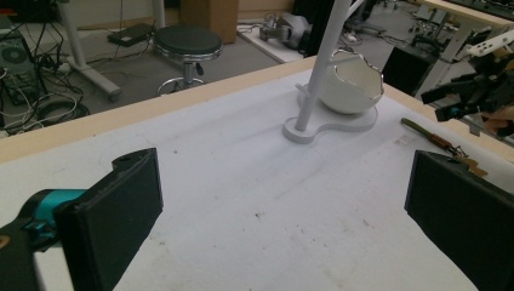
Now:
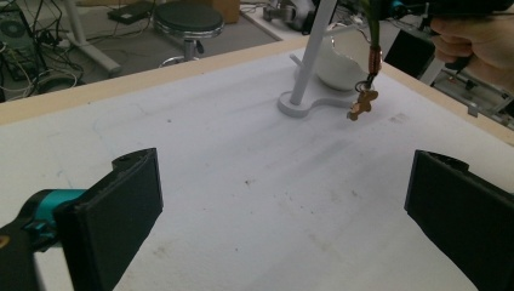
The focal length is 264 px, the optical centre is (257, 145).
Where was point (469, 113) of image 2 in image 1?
[471, 132]
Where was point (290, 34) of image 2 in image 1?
[287, 53]
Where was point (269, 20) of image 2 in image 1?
[266, 39]
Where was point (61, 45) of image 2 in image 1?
[61, 69]
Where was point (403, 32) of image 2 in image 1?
[396, 49]
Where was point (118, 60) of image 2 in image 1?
[117, 82]
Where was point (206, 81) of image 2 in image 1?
[210, 109]
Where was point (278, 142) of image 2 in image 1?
[285, 170]
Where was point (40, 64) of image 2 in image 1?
[40, 89]
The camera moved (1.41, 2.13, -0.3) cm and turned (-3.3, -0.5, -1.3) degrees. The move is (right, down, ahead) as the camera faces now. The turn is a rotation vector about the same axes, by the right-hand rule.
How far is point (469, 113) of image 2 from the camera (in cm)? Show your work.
Same point in image 1: (471, 132)
Lens distortion: small
With the camera's turn undone = (471, 132) rotated by (3.3, 0.5, 1.3) degrees = (476, 122)
Parallax in y = 122 - 113 = 9 px, too small to triangulate
Depth by eye ≈ 59.6 cm
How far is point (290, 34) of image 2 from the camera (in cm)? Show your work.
Same point in image 1: (287, 53)
Lens distortion: small
With the camera's turn undone = (287, 53) rotated by (3.3, 0.5, 1.3) degrees = (292, 36)
Parallax in x = 292 - 290 = 2 px, too small to triangulate
Depth by eye ≈ 235.2 cm
